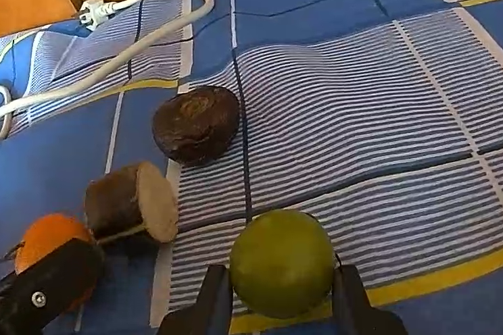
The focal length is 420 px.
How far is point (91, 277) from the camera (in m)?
0.134
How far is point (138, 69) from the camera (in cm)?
25.6
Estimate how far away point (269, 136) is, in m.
0.187
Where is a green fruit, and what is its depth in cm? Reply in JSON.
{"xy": [284, 256], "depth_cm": 11.0}
